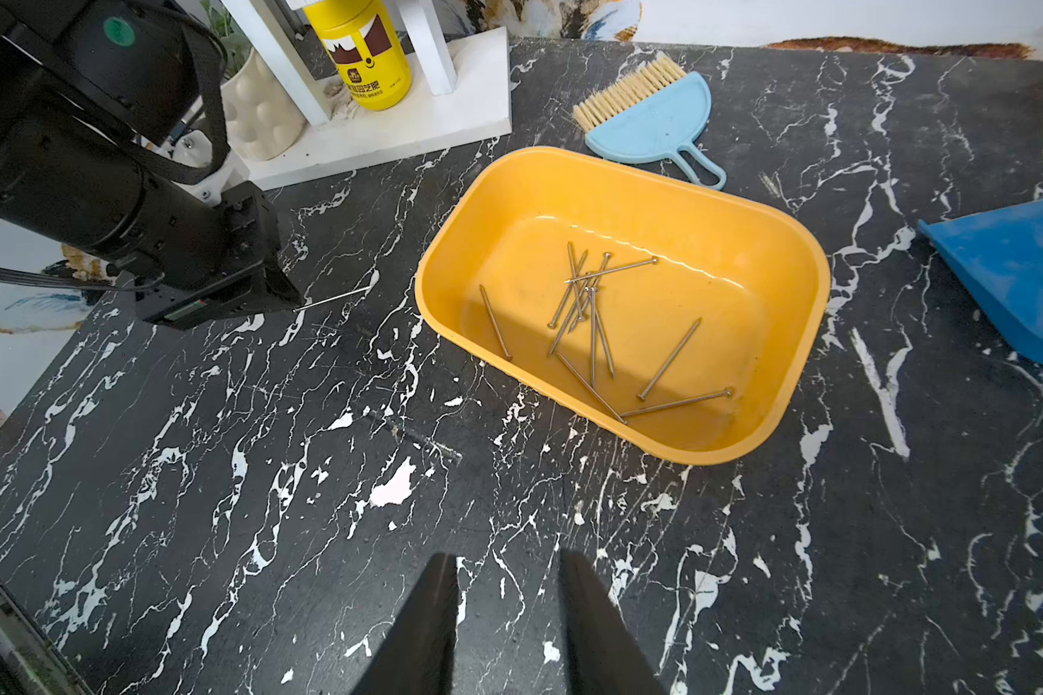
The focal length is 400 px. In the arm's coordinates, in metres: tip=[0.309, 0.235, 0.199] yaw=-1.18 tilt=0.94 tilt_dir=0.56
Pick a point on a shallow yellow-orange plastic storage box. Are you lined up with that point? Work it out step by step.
Shallow yellow-orange plastic storage box: pixel (739, 273)
Going straight down, the gripper lands at: (574, 563)
Offset right in the picture: about 0.134 m
Offset up in the picture: about 0.177 m
Picture right, in the arm's axes = (cos(yaw), sin(yaw)) = (cos(-1.18), sin(-1.18)) = (0.381, -0.925)
Picture up, in the arm's axes = (-sin(yaw), cos(yaw)) = (0.925, 0.381)
Move = offset right * picture right + offset up * picture up = 0.134 * (0.381, -0.925) + 0.177 * (0.925, 0.381) = (0.215, -0.057) m
New position = tip + move = (0.309, 0.235) + (0.215, -0.057) = (0.524, 0.178) m
Length of the move = sqrt(0.215^2 + (-0.057)^2) = 0.222 m
Lined up (within 0.02 m)? 0.222 >= 0.02, so no
